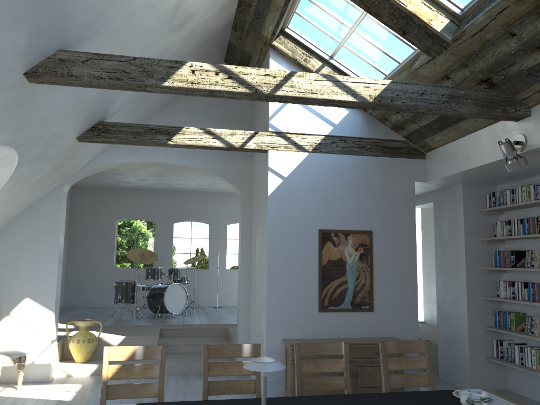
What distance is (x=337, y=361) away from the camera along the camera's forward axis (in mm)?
3874

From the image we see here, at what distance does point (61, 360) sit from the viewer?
6975 millimetres

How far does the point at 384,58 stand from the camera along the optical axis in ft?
18.4

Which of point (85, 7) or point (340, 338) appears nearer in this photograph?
point (85, 7)

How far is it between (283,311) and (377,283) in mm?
1301

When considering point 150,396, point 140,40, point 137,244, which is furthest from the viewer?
point 137,244

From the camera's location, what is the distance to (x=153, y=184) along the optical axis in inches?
437

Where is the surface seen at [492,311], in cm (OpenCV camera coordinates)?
(303, 149, 636)

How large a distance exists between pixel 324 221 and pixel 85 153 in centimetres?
334

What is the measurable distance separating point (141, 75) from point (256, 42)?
2.83 metres

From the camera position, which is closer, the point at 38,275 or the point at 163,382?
the point at 163,382

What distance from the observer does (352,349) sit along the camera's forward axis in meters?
5.59

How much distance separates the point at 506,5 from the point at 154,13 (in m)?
3.04

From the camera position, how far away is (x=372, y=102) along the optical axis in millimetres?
4228

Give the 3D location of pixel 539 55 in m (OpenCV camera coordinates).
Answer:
(2.26, -1.24, 3.92)

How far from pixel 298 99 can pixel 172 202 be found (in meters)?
8.42

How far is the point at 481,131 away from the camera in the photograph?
5289mm

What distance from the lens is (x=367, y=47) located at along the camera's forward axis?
559cm

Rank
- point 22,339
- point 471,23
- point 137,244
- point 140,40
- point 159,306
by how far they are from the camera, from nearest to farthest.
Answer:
point 471,23, point 140,40, point 22,339, point 159,306, point 137,244

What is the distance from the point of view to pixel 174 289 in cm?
959

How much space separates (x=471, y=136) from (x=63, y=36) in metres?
4.39

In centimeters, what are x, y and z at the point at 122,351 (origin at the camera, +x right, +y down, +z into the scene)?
(-114, 114, 359)
